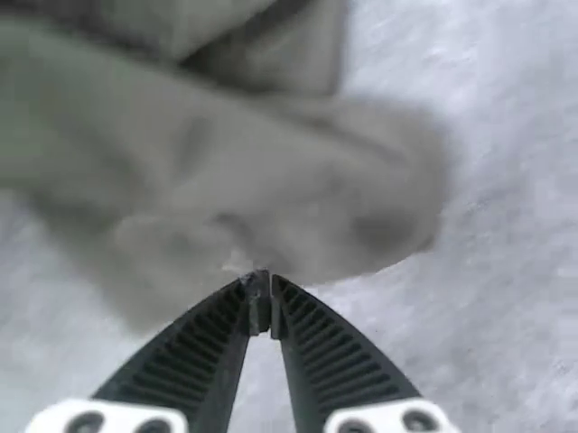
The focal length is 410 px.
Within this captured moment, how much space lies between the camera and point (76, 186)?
0.172 m

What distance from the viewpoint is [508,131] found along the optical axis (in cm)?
17.7

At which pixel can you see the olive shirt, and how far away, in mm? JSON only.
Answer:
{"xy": [226, 189], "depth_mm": 177}

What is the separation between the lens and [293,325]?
0.109 metres

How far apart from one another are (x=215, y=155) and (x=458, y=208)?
0.112 meters

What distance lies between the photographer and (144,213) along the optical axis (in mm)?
175

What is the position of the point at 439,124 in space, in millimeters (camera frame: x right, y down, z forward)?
(60, -39, 174)

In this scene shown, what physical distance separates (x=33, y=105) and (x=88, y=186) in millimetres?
36

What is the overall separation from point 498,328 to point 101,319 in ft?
0.644

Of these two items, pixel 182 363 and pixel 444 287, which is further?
pixel 444 287

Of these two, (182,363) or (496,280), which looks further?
(496,280)

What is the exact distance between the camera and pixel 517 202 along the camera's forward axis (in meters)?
0.188

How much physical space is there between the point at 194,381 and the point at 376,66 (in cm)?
13.5

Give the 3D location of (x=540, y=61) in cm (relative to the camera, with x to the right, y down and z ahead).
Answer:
(10.0, -6.4, 16.9)

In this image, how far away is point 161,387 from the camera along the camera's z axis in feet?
0.271

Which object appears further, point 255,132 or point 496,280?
point 496,280

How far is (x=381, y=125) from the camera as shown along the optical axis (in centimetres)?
17.2

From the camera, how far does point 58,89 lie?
6.08 inches
